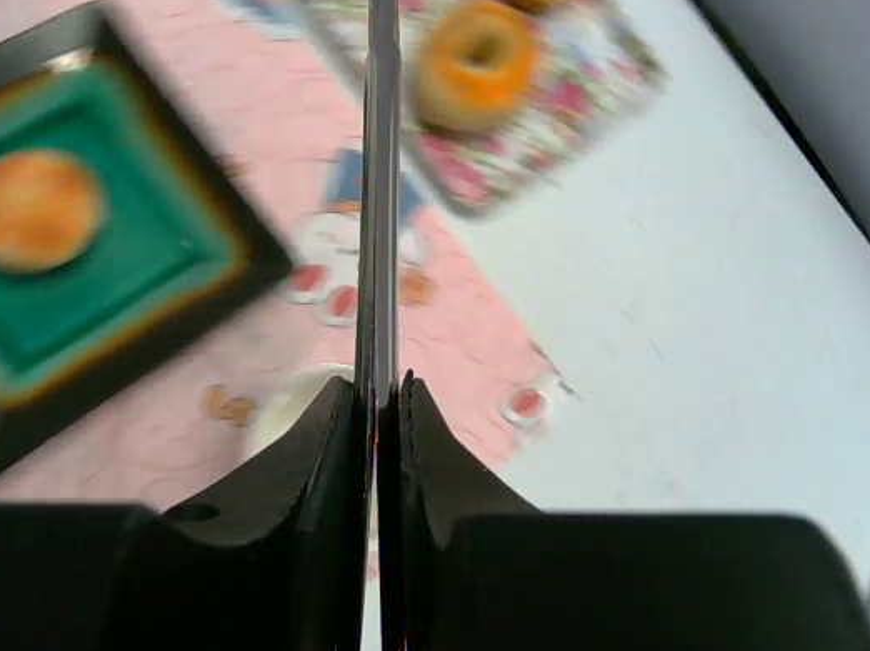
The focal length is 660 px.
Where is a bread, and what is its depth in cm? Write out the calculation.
Position in the image: (25, 208)
Endpoints: (28, 150), (28, 272)
Span in the image = 272 − 150 = 122 px
True span ≈ 7.1 cm
Distance from the camera = focal length × true span / span in the image = 660 × 7.1 / 122 = 38.4 cm
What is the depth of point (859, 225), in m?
0.557
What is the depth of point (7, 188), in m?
0.365
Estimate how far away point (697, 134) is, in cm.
52.3
